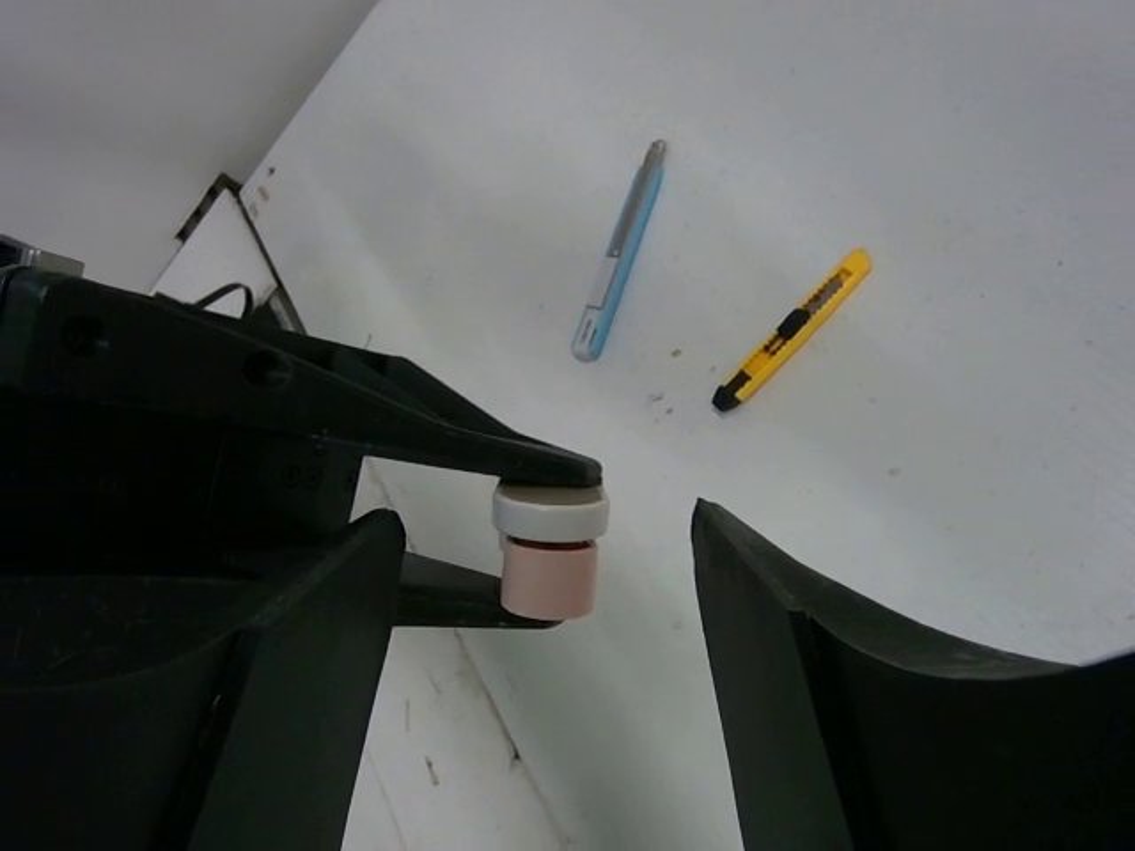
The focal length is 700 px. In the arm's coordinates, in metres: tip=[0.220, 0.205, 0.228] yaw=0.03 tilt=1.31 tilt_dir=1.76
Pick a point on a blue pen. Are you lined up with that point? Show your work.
Blue pen: pixel (623, 277)
Spot straight below the gripper: (563, 527)
Offset right in the picture ~ -0.076 m, ignoring height (the point only appears right of the landing spot because of the viewpoint)
Offset up in the picture ~ 0.201 m
Picture right, in the arm's axes = (cos(yaw), sin(yaw)) = (cos(0.03), sin(0.03)) = (1.000, 0.030)
Picture up, in the arm's axes = (-sin(yaw), cos(yaw)) = (-0.030, 1.000)
Move = offset right * picture right + offset up * picture up = -0.076 * (1.000, 0.030) + 0.201 * (-0.030, 1.000) = (-0.082, 0.199) m
Target = tip + move = (0.220, 0.205) + (-0.082, 0.199) = (0.138, 0.404) m
Length of the move = sqrt((-0.082)**2 + 0.199**2) = 0.215 m
Lined up (within 0.02 m)? 0.215 >= 0.02, so no
